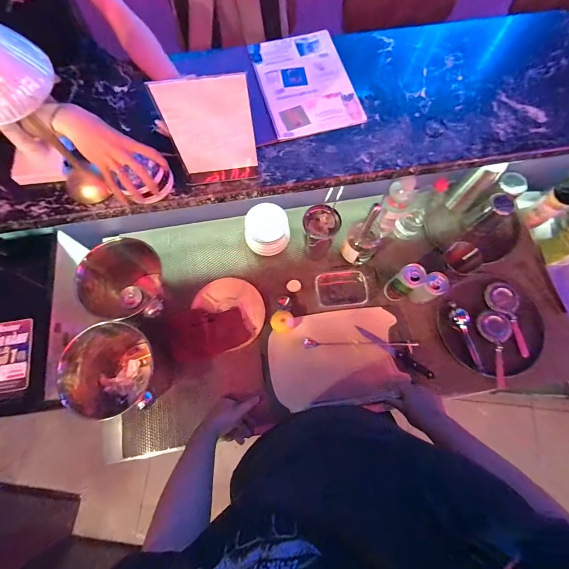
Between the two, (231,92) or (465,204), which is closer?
(231,92)

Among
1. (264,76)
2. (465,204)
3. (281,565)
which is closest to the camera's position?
(281,565)

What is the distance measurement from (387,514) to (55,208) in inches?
30.92

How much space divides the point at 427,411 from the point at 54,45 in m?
1.288

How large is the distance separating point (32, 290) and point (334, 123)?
0.843m

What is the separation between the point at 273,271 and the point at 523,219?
30.59 inches

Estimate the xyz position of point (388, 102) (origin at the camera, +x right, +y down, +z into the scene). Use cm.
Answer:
(24.3, -42.5, 72.6)

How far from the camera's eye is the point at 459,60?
77.7 centimetres

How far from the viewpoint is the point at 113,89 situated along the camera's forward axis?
737 mm

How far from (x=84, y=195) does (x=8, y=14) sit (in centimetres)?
50.4

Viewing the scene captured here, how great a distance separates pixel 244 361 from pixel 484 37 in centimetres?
106.8

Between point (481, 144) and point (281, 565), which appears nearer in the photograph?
point (281, 565)

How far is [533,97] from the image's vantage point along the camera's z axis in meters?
0.734

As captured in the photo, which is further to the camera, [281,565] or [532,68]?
[532,68]

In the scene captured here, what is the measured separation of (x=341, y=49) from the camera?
2.661 ft

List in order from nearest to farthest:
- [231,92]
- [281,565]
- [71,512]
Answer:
[281,565]
[231,92]
[71,512]

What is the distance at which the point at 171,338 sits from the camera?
0.805 meters

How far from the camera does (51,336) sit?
67.6 centimetres

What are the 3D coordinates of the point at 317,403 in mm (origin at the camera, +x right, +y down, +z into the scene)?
(84, 302, 785)

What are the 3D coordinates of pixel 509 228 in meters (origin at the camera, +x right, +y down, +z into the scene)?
(0.665, -0.166, 0.916)

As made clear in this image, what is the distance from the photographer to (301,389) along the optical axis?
0.788 metres

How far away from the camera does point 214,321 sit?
814 millimetres

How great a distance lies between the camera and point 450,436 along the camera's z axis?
594mm
